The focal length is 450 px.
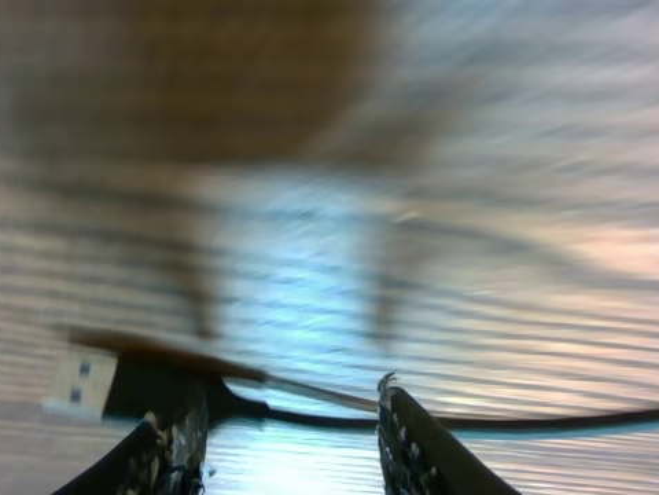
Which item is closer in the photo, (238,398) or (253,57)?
(253,57)

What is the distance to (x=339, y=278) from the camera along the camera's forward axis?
0.093 m

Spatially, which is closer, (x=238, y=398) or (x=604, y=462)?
(x=238, y=398)

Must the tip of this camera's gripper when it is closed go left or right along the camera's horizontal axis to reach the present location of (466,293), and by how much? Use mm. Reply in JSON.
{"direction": "right", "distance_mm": 36}

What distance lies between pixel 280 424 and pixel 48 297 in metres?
0.067

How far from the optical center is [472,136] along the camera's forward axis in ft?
0.254

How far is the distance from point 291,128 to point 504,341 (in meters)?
0.070

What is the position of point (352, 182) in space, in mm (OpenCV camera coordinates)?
(4, -12, 81)

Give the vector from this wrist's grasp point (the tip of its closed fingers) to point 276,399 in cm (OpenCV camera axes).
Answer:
(-0.6, 0.6, 2.1)

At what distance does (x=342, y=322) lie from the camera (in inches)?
3.97

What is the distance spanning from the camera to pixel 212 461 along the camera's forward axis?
13.2 cm

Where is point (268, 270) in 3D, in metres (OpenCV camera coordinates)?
(-0.013, 0.005, 0.092)

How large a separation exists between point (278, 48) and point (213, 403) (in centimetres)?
8.9

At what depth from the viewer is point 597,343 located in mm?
107

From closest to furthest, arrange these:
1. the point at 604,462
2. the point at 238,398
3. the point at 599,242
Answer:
the point at 599,242, the point at 238,398, the point at 604,462

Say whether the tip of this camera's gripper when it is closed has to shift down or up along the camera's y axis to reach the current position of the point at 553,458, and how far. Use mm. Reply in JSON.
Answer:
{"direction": "down", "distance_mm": 28}

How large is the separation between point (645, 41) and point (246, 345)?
93 millimetres

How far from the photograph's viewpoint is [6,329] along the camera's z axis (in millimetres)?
99

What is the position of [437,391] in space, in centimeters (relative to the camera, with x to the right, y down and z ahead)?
(2.7, 3.7, 11.6)

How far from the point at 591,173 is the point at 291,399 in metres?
0.084

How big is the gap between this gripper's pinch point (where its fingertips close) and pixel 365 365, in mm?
22

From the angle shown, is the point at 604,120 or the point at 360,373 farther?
the point at 360,373

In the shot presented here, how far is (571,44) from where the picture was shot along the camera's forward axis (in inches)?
2.74

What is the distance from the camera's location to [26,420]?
11.8cm

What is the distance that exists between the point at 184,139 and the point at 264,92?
0.016 meters

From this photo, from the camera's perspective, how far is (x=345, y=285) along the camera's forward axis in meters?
0.095

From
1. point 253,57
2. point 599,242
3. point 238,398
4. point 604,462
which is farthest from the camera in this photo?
point 604,462
